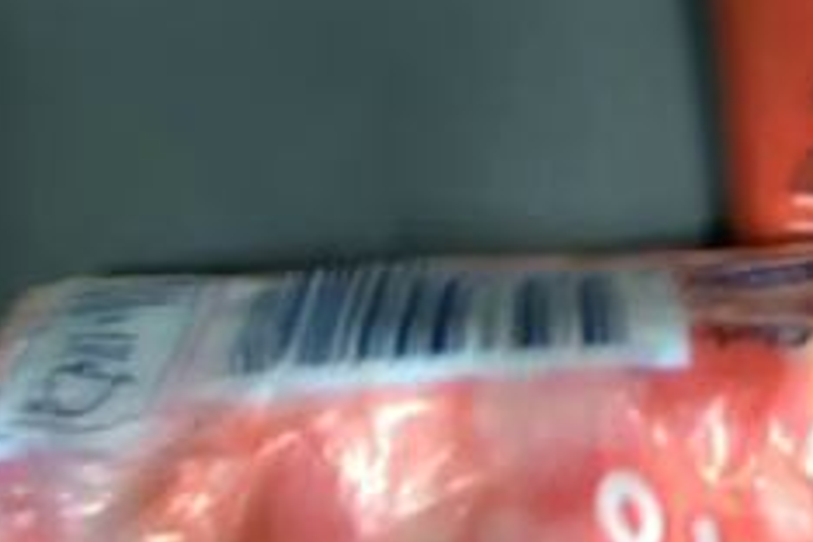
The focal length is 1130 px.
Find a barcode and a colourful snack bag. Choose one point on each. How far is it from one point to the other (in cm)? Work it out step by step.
Barcode: pixel (425, 317), depth ≈ 6.8 cm
Colourful snack bag: pixel (571, 526), depth ≈ 6.2 cm
Gap across the image ≈ 1.4 cm
Depth gap = 6.8 − 6.2 = 0.6 cm
Straight-line distance = √(gap across the image² + depth gap²) = √(1.4² + 0.6²) = 1.5 cm
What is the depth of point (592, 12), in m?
0.084
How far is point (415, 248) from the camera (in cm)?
8.9
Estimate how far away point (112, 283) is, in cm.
8.2
